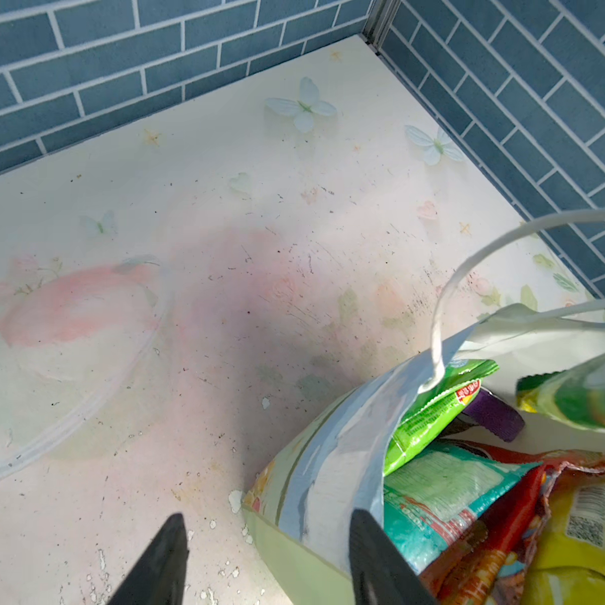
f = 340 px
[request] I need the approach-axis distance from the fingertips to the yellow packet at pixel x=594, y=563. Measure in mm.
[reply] roughly 49mm
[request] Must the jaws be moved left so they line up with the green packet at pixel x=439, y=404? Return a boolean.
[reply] false
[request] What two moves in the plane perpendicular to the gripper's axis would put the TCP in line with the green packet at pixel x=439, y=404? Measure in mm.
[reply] right 118mm; down 65mm
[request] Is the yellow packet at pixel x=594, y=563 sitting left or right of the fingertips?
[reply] right
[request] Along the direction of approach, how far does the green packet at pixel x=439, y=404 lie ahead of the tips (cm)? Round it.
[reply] roughly 12cm
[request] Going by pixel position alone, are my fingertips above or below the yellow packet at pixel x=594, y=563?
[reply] above
